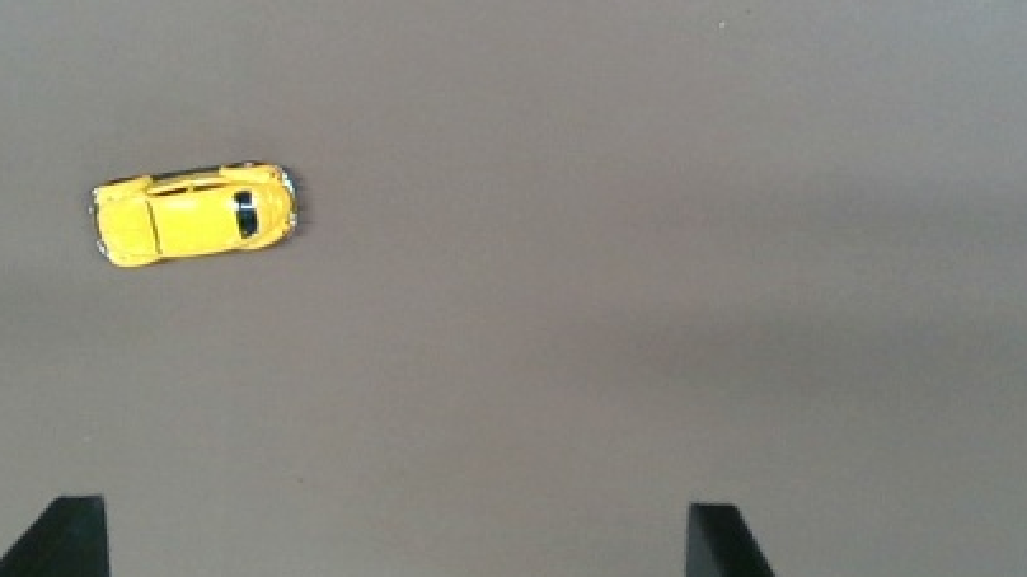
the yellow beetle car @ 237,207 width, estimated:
0.043 meters
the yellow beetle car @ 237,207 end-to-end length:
0.107 meters
